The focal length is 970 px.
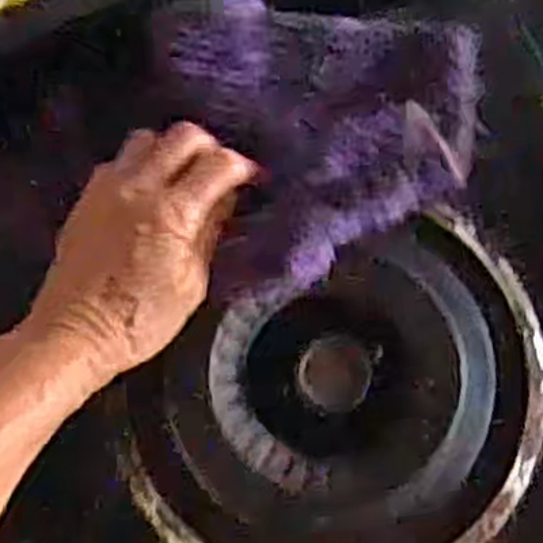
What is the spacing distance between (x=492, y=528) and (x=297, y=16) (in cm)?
28.1

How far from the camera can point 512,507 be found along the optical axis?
18.69 inches

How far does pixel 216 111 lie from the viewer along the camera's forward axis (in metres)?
0.493

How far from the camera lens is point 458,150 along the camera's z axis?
51.1cm

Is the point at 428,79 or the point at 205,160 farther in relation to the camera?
the point at 428,79

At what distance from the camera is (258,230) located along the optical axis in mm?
475

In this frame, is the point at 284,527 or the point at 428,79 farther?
the point at 428,79

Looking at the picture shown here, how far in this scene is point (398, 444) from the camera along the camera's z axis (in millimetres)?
463

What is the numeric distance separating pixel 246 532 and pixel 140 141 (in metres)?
0.198

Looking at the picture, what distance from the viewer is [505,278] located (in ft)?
1.644

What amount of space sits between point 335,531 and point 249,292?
0.407 feet

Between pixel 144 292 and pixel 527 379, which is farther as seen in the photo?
pixel 527 379

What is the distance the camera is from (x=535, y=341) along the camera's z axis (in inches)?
19.46

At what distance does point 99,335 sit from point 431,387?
15.9 cm

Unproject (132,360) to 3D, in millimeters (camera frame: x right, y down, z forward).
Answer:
(-63, 40, 439)

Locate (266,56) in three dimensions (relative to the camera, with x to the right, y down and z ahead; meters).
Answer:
(-0.002, -0.110, 0.502)

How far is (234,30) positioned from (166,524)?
9.81 inches

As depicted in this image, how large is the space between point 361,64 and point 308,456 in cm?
21.0

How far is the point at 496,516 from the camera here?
472 millimetres

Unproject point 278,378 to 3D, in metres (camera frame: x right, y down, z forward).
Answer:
(0.004, 0.052, 0.471)

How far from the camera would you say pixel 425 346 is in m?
0.466
